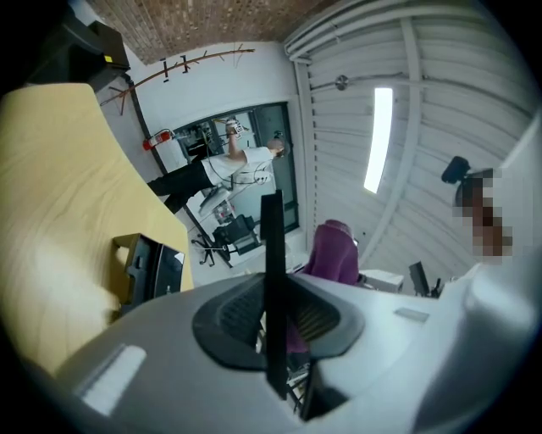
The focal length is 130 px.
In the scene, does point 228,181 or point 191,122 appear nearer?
point 228,181

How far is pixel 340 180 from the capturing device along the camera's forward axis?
7.409 feet

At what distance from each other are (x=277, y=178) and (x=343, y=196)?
1.569 meters

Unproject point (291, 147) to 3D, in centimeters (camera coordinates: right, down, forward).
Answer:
(44.4, -152.6, 275.4)

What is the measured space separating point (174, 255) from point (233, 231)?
93.30 inches

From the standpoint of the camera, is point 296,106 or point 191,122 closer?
point 191,122

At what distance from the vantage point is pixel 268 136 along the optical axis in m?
2.446

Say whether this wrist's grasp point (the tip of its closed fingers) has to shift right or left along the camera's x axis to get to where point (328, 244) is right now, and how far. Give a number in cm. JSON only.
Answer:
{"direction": "right", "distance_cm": 5.0}

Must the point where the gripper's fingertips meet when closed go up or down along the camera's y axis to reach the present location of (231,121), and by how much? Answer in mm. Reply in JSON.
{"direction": "up", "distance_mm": 831}

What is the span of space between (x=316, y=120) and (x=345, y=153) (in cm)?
88.6

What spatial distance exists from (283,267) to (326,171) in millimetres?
2809

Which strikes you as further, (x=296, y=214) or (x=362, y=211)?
(x=296, y=214)

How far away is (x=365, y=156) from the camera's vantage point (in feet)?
5.150

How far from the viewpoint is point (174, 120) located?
4.575 ft

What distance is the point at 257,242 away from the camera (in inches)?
153.67

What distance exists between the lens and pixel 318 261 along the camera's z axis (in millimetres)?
124

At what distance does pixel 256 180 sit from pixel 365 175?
1.723m

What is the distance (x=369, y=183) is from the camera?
1.351 m

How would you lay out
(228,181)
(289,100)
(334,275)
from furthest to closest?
(289,100)
(228,181)
(334,275)

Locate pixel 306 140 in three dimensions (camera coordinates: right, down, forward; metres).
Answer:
(0.687, -1.488, 2.369)

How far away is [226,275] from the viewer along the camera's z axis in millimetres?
2782

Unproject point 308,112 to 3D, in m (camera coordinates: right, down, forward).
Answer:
(0.699, -1.949, 2.050)

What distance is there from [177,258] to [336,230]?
288 mm

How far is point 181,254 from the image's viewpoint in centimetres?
23.6

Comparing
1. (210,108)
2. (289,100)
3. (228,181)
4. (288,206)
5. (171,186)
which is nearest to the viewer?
(171,186)

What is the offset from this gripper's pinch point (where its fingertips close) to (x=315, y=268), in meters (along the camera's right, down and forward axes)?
(0.037, 0.005, 0.013)

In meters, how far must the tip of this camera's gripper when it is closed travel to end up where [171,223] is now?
0.482
